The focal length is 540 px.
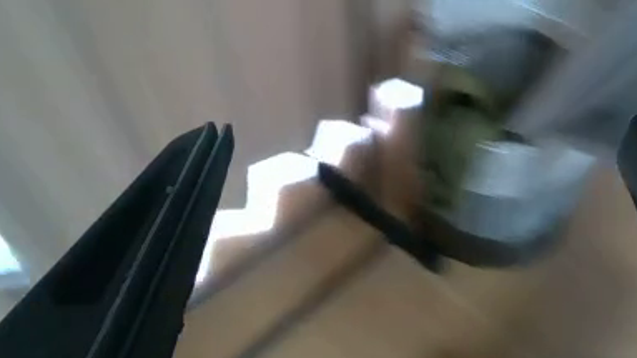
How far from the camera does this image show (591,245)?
1.057m

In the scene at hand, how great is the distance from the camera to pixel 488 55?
3.675 feet

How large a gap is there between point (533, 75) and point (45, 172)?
91.9 cm

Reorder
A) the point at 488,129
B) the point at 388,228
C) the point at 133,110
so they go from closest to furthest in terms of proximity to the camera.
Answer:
the point at 488,129 → the point at 133,110 → the point at 388,228

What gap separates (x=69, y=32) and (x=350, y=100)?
623 mm

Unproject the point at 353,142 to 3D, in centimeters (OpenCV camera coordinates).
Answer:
(8.3, -8.9, 127.2)

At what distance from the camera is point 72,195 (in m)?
0.898

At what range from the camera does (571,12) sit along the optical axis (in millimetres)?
983

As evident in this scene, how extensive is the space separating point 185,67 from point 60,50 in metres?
0.191

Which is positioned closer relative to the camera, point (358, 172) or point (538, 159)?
point (538, 159)

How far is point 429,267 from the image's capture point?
3.464 feet

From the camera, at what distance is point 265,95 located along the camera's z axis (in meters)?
1.051

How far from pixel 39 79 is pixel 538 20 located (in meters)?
0.892

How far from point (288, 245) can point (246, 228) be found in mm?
98

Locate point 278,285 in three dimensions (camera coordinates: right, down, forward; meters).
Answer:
(-0.073, 0.200, 1.064)

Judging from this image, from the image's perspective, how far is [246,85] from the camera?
100.6 cm

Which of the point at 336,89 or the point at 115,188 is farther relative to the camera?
the point at 336,89

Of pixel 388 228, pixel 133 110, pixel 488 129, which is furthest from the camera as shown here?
pixel 388 228

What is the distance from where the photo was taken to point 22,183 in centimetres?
82.7

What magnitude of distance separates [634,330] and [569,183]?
0.352 meters

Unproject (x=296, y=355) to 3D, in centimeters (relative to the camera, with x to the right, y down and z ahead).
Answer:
(-3.5, 30.4, 97.1)

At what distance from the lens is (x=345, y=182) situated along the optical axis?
3.869 feet

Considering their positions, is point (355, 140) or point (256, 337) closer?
point (256, 337)
